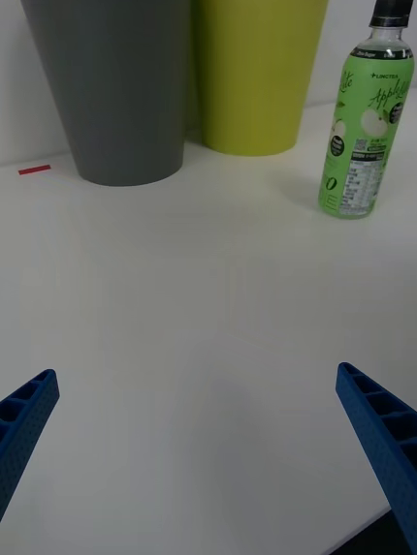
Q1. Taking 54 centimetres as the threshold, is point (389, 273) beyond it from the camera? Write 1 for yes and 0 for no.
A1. 0

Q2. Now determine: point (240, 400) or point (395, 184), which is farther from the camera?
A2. Point (395, 184)

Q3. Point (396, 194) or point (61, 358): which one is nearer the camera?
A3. Point (61, 358)

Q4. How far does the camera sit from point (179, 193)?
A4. 48.8 centimetres

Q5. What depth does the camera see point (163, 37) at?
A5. 40.6 centimetres

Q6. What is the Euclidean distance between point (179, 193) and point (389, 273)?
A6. 26.7 centimetres

